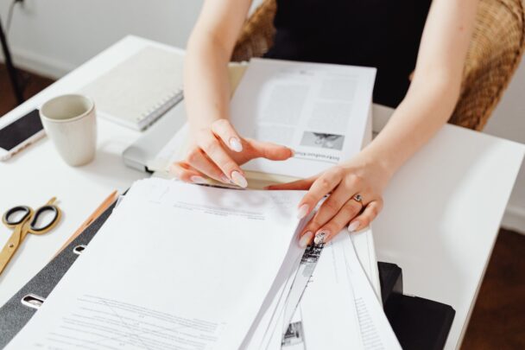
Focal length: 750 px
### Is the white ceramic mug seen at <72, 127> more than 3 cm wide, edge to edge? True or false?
True.

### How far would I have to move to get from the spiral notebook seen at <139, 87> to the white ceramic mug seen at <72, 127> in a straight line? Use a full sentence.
Measured point to point, the spiral notebook seen at <139, 87> and the white ceramic mug seen at <72, 127> are 21.7 cm apart.

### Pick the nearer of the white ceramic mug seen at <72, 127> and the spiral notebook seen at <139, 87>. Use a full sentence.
Depth-wise, of the white ceramic mug seen at <72, 127> and the spiral notebook seen at <139, 87>, the nearer is the white ceramic mug.

